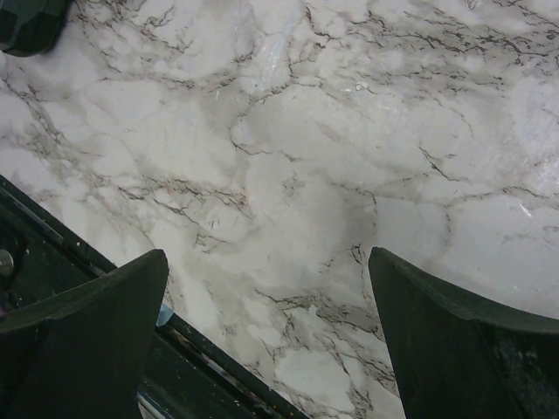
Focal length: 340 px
- From where the camera is, is the spot at 512,114 the more distant one compared to the spot at 330,265? Yes or no?
- no
- From where the camera is, is the spot at 217,278 the more distant one compared to the spot at 410,316? Yes or no?
- yes
- From where the camera is, is the spot at 279,290 the more distant one compared to the spot at 19,396? Yes or no?
- yes
- How much distance separates the camera from the spot at 225,118? Give it in cm. No need to be exact.
- ~24 cm
